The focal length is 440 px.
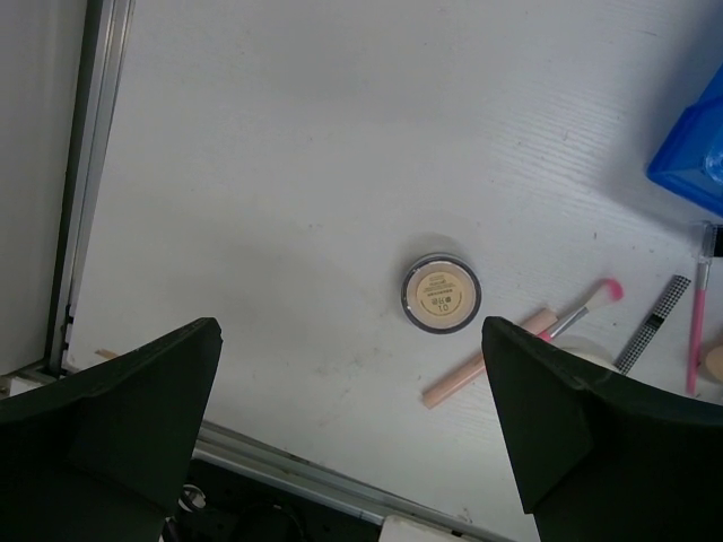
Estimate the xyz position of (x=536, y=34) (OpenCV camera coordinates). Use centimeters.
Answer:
(12.7, -18.0, 32.5)

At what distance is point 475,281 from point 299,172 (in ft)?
0.552

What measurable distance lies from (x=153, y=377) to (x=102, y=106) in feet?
1.262

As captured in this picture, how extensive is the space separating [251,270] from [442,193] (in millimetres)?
176

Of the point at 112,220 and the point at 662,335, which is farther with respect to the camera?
the point at 112,220

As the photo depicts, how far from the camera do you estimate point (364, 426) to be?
0.397 metres

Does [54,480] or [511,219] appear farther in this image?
[511,219]

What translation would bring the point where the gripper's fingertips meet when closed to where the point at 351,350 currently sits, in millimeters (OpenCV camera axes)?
(-5, 48, 237)

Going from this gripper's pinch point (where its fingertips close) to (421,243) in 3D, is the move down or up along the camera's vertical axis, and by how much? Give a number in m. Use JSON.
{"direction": "up", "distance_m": 0.044}

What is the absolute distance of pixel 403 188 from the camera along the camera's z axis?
35.8 centimetres

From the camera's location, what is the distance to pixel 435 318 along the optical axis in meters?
0.346

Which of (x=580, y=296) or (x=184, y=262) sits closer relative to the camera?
(x=580, y=296)

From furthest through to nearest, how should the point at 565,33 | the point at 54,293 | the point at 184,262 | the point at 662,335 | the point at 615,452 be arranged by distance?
the point at 54,293
the point at 184,262
the point at 662,335
the point at 565,33
the point at 615,452

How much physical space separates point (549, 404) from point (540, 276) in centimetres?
27.7

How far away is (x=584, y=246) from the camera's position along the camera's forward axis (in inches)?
13.52

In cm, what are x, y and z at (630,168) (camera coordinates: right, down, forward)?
(20.0, -8.2, 32.9)

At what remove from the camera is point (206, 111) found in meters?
0.372

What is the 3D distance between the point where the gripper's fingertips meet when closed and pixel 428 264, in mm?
203

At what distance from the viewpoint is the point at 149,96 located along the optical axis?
378 mm

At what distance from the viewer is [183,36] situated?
36.5cm

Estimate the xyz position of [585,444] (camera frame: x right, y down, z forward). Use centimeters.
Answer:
(4.0, 3.0, 8.0)

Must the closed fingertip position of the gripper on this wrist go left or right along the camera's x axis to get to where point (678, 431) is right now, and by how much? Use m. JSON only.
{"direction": "right", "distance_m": 0.046}

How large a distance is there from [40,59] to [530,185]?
442mm

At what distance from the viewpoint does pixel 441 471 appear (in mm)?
393

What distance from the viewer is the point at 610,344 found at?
0.352 metres

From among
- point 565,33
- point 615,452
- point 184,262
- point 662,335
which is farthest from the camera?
point 184,262

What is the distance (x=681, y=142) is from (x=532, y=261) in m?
0.126
